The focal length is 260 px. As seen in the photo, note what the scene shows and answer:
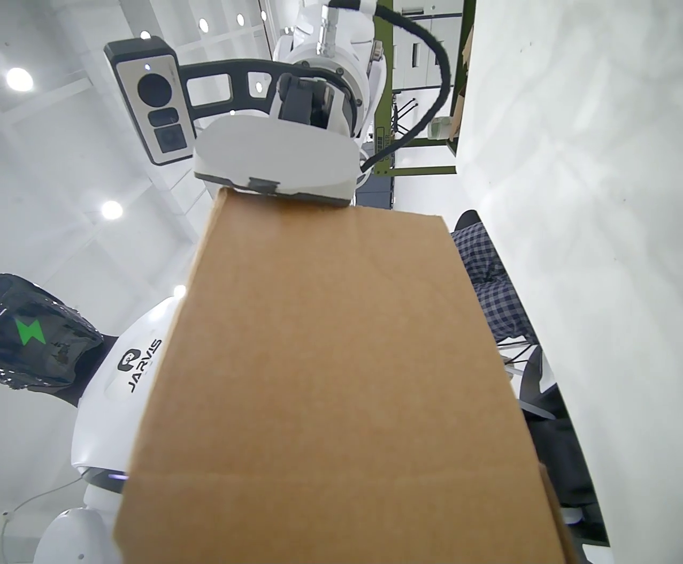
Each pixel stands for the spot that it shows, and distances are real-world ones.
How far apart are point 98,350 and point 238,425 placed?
22.47 inches

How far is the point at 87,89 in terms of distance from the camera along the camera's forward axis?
10.065 feet

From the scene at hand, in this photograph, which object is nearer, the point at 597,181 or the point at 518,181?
the point at 597,181

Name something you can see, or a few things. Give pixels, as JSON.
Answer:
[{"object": "flat carton panel", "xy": [331, 373]}]

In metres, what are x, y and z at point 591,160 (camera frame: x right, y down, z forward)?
(0.206, -0.099, 0.192)

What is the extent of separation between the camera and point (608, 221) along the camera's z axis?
0.598ft

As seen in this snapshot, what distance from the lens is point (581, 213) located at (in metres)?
0.211

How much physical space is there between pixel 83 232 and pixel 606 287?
4753 mm

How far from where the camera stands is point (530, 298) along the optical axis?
303 mm

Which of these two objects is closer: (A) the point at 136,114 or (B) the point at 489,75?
(A) the point at 136,114

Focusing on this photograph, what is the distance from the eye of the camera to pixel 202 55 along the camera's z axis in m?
4.039

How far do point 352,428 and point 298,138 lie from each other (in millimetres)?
92

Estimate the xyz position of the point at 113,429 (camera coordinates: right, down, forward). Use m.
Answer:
(-0.279, 0.182, 0.291)

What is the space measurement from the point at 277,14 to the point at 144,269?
242.74 inches

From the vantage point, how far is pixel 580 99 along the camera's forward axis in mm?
192

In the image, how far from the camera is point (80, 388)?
397 mm

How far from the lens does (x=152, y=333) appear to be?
35.5cm

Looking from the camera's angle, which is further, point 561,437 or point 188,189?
point 188,189
